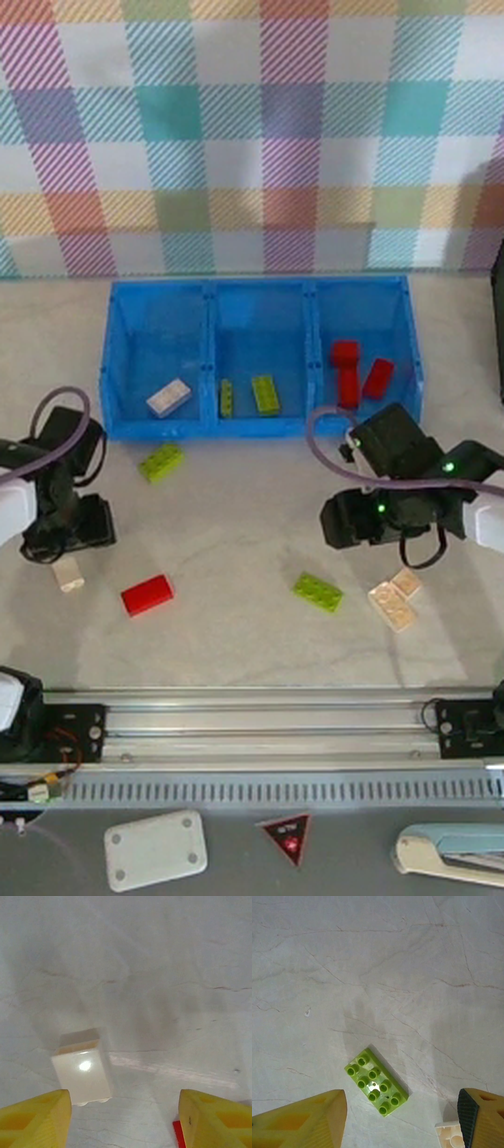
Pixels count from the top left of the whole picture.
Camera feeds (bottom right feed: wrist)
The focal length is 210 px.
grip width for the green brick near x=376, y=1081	32 mm
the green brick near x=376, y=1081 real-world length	61 mm
